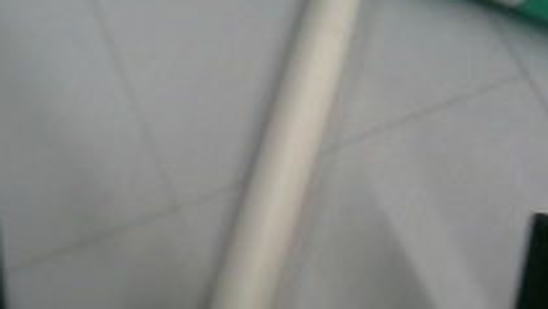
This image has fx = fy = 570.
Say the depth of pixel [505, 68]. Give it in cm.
14.7 centimetres
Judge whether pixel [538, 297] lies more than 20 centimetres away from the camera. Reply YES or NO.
NO
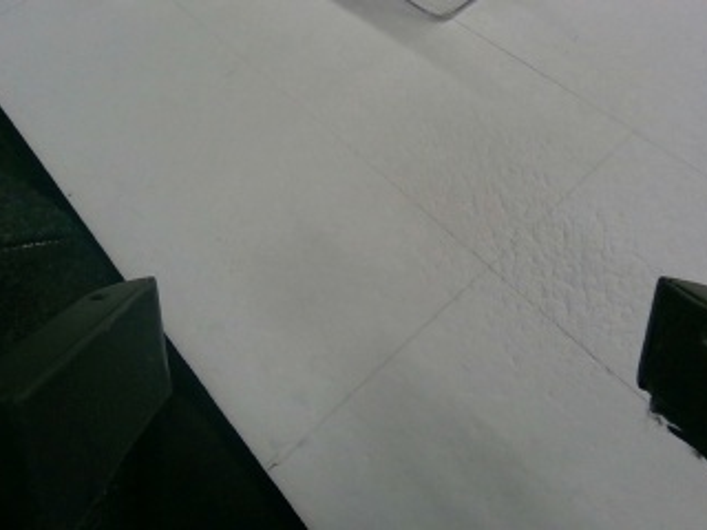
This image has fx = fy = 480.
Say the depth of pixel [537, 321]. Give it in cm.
17.5 centimetres
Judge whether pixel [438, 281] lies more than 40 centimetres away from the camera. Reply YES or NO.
NO
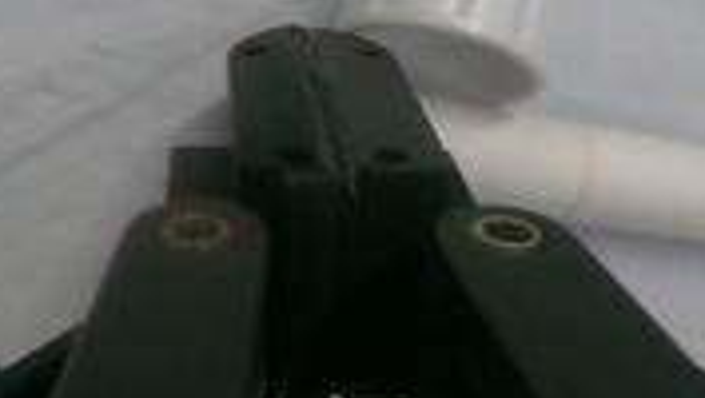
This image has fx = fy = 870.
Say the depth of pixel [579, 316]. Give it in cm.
6.7 centimetres
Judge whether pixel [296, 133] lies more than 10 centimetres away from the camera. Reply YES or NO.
NO
